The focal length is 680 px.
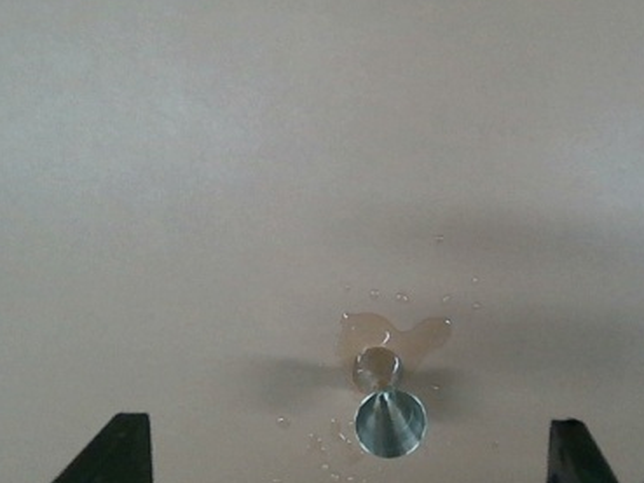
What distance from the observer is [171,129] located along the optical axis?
0.551 m

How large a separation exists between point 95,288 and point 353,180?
8.85 inches

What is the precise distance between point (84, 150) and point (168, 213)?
0.269 ft

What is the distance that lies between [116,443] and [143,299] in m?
0.436

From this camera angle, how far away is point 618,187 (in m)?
0.548

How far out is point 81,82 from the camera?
0.548 m

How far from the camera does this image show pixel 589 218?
0.552 metres

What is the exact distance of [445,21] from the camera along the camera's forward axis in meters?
0.538

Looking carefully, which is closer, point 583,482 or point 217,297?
point 583,482

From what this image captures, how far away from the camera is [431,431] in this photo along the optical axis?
57.3cm

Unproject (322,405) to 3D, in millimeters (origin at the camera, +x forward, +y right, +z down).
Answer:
(573, 1, 135)

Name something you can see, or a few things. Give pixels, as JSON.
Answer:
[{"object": "metal vessel", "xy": [390, 414]}]

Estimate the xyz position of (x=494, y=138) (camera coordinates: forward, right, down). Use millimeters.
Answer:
(547, 144, -86)

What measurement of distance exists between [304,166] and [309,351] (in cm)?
15.2

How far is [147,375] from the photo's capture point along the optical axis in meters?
0.573

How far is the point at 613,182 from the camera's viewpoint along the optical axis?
21.58 inches
